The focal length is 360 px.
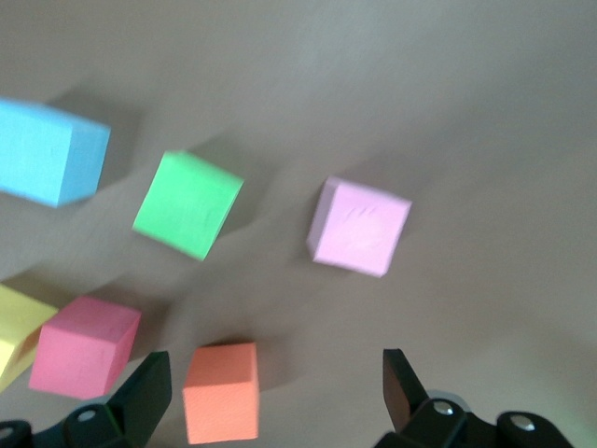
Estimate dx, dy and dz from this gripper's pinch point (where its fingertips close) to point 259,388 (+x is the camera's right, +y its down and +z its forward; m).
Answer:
(-0.033, 0.113, 0.217)

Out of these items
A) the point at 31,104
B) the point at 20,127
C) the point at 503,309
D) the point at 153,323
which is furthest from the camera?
the point at 503,309

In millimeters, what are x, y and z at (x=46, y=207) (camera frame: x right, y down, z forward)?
(-228, -16, 320)

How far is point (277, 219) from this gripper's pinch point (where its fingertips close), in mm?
187

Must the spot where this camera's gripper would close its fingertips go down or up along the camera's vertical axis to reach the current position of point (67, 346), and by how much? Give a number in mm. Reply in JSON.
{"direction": "down", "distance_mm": 38}

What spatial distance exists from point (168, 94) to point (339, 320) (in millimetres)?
266

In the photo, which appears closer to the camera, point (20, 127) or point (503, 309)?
point (20, 127)

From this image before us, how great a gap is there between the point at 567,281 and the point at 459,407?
1.189 ft

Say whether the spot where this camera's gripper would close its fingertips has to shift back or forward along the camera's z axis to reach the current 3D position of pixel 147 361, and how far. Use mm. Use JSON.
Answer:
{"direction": "back", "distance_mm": 26}

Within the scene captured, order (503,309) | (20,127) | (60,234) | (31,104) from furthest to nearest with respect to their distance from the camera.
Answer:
(503,309)
(60,234)
(31,104)
(20,127)

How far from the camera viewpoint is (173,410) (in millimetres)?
378

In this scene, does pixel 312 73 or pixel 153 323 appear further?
pixel 153 323

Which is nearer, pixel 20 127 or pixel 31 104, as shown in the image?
pixel 20 127

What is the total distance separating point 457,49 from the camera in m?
0.317

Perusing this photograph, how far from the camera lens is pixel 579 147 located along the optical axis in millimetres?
346

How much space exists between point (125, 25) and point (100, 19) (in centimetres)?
2.0

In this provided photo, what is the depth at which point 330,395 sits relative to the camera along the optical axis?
389 millimetres

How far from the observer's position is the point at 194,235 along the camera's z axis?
27.5 cm

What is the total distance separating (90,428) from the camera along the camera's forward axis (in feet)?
0.319

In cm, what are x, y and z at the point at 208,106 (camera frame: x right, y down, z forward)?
(-8.0, -10.3, 31.2)

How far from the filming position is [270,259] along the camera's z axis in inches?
13.66

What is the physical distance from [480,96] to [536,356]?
0.950 ft

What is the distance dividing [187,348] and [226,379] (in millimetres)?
70

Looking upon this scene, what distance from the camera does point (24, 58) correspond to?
293 mm

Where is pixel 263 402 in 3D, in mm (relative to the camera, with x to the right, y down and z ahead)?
(-40, 190, 385)

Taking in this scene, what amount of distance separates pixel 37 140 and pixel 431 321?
0.381 metres

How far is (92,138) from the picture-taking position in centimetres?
28.5
